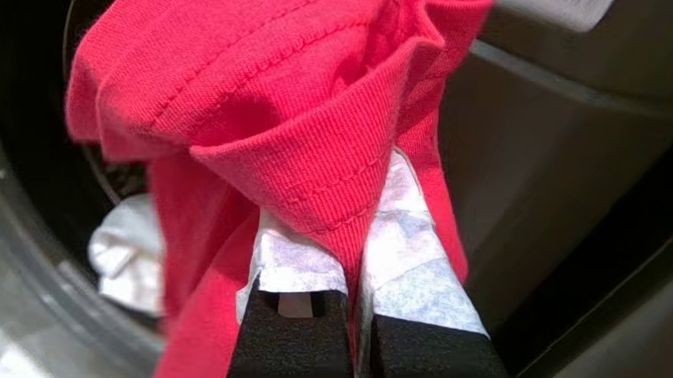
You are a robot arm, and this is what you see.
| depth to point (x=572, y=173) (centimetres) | 25.2 |
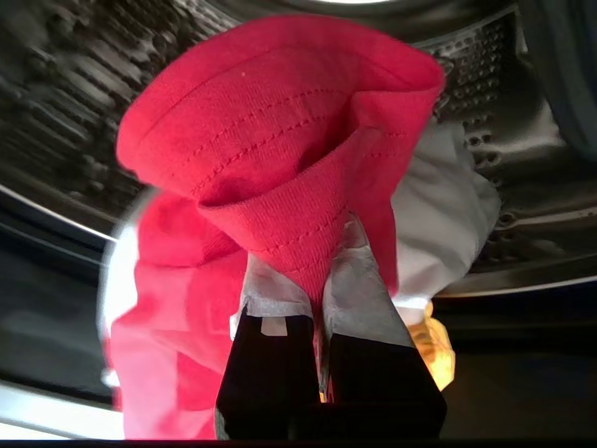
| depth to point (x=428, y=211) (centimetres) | 21.9 |
